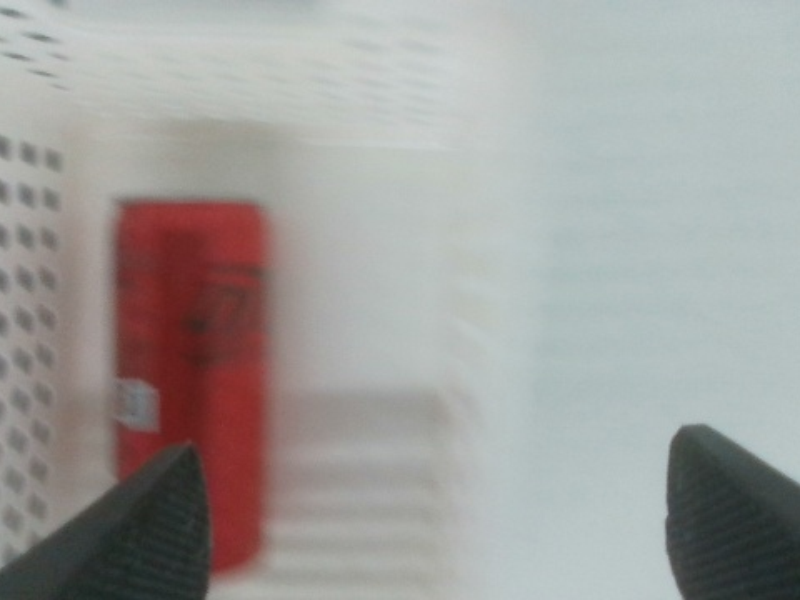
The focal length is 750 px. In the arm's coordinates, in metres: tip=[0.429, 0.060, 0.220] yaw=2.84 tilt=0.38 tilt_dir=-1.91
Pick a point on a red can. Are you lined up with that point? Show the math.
Red can: pixel (189, 242)
Spot straight below the gripper: (426, 377)
Offset right in the image ≈ -0.081 m
Offset up in the image ≈ 0.054 m
Image right, in the arm's axes = (cos(yaw), sin(yaw)) = (cos(2.84), sin(2.84)) = (-0.955, 0.297)
Image up, in the arm's axes = (-sin(yaw), cos(yaw)) = (-0.297, -0.955)
Move = offset right × image right + offset up × image up = -0.081 × (-0.955, 0.297) + 0.054 × (-0.297, -0.955) = (0.061, -0.076) m
Target = tip + move = (0.429, 0.060) + (0.061, -0.076) = (0.490, -0.016) m
Distance to move = √(0.061² + (-0.076)²) = 0.097 m
Lined up (within 0.02 m)? 0.097 ≥ 0.02, so no
